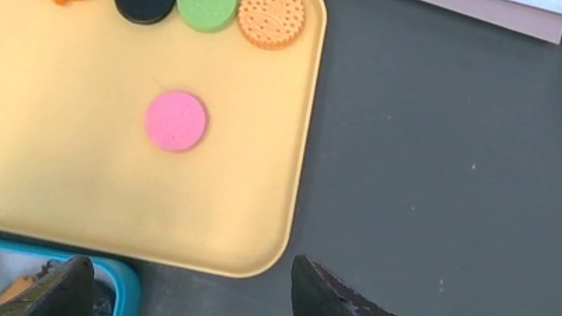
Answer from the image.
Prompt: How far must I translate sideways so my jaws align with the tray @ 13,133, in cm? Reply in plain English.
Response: The left/right gap between the gripper fingers and the tray @ 13,133 measures 13.8cm to the left.

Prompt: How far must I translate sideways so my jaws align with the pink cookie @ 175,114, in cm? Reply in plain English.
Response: The left/right gap between the gripper fingers and the pink cookie @ 175,114 measures 1.7cm to the left.

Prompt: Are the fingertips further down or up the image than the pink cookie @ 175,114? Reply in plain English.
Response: In the image, the fingertips appear further down.

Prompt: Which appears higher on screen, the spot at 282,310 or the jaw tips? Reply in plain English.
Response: In the photo, the jaw tips appear higher than the spot at 282,310.

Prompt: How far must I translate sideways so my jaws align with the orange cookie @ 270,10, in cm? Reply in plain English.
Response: The left/right gap between the gripper fingers and the orange cookie @ 270,10 measures 5.2cm to the right.

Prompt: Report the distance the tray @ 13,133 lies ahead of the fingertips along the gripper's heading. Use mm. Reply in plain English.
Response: Measured along the approach axis, the fingertips are short of the tray @ 13,133 by 214mm.

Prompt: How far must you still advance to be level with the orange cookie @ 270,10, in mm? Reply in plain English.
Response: To be level with the orange cookie @ 270,10, the gripper must still advance 273mm.

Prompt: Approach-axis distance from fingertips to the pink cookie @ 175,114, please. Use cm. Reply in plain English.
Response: The fingertips would draw even with the pink cookie @ 175,114 after a forward move of 21.5cm.

